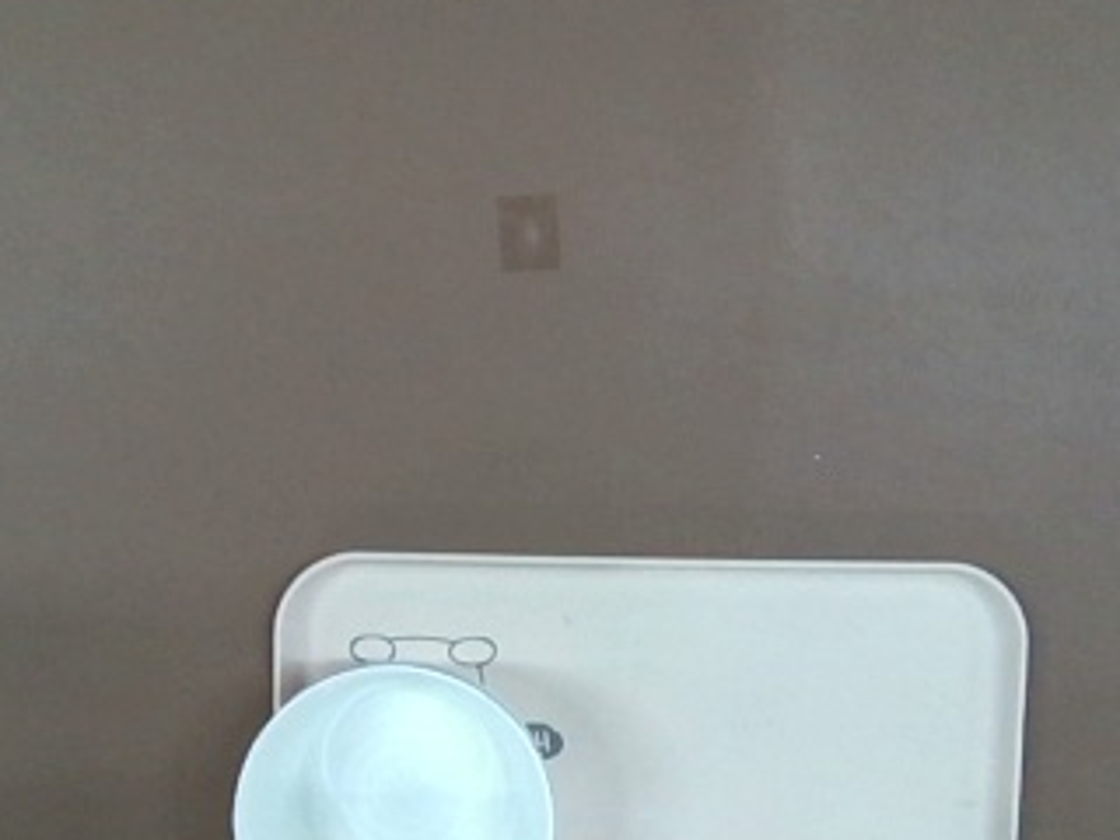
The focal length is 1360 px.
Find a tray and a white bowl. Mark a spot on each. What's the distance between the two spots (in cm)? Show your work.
Tray: pixel (778, 743), depth ≈ 56.3 cm
White bowl: pixel (397, 813), depth ≈ 54.9 cm
Offset across the image ≈ 15.9 cm
Depth offset = 56.3 - 54.9 = 1.4 cm
Distance = √(offset across the image² + depth offset²) = √(15.9² + 1.4²) = 16.0 cm
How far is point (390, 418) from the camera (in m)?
0.549
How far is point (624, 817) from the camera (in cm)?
56.5
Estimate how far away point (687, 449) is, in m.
0.552
